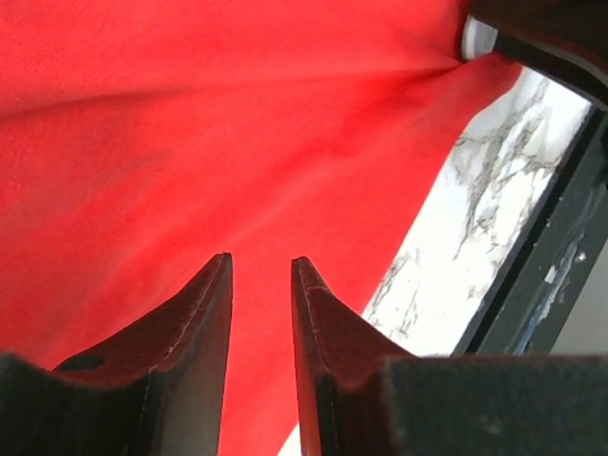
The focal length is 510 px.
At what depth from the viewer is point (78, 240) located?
16.7cm

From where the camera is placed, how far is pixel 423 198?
286 millimetres

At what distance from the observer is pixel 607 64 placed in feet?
0.697

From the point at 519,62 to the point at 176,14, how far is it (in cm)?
20.7

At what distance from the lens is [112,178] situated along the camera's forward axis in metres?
0.168

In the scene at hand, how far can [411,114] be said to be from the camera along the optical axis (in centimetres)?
25.8

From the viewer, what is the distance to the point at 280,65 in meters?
0.199

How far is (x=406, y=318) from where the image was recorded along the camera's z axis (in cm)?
32.3

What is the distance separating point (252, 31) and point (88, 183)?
0.081 m

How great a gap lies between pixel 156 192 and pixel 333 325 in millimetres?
110

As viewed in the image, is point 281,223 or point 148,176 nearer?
point 148,176

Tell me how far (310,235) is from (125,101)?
110mm

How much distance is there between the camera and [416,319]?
0.331 meters

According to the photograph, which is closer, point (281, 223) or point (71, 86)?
point (71, 86)

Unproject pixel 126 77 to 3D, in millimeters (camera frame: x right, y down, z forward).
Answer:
(-56, -48, 155)

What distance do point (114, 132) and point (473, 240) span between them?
0.263 m

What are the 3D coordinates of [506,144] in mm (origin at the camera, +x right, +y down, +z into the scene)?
(137, -57, 348)

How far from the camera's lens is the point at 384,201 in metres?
0.266

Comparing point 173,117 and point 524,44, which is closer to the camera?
point 173,117

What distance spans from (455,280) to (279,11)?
0.229m

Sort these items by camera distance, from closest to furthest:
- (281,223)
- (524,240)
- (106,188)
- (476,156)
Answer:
(106,188)
(281,223)
(476,156)
(524,240)

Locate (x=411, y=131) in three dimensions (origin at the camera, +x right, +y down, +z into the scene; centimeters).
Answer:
(5.6, -5.0, 26.4)

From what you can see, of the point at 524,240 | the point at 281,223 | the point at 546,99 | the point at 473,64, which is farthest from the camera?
the point at 524,240
